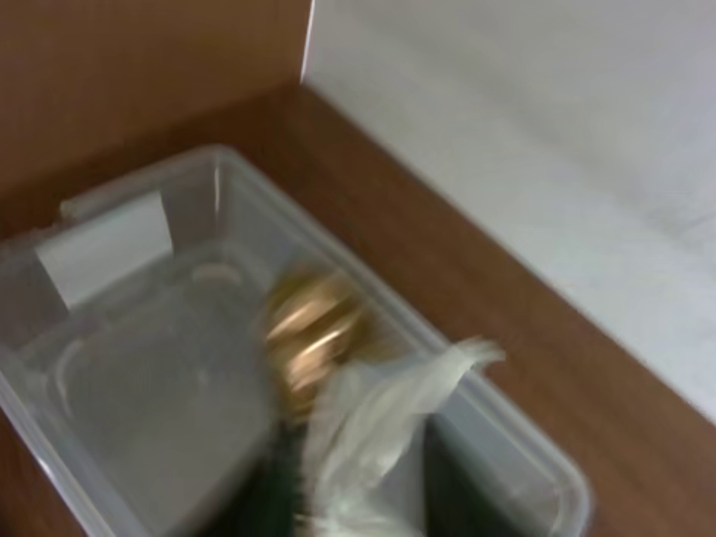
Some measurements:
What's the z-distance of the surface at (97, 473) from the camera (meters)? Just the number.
0.304
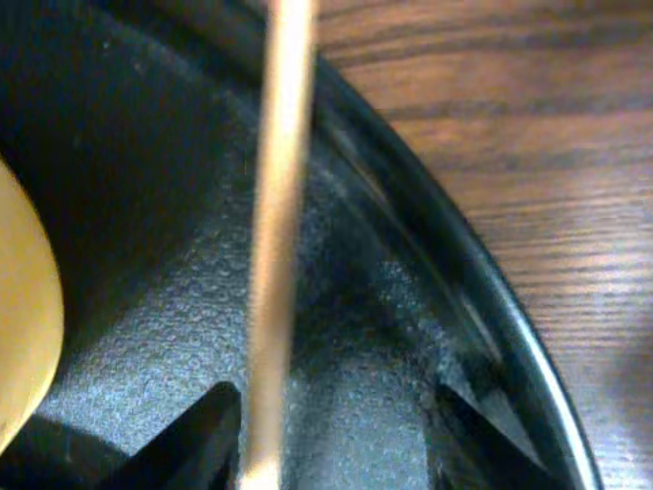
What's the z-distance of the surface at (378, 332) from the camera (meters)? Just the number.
0.095
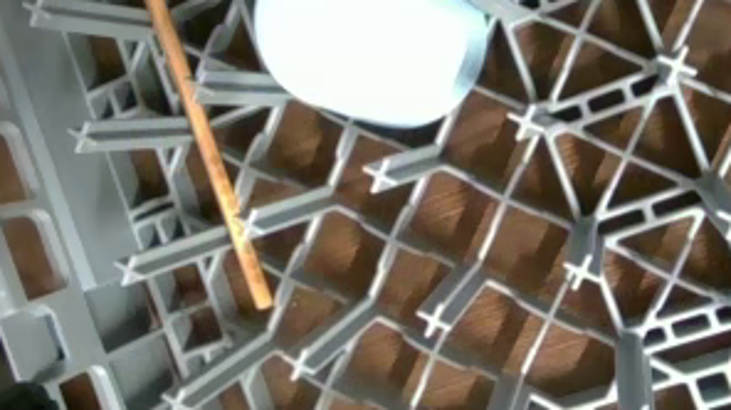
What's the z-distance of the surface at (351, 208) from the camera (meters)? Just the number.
0.369
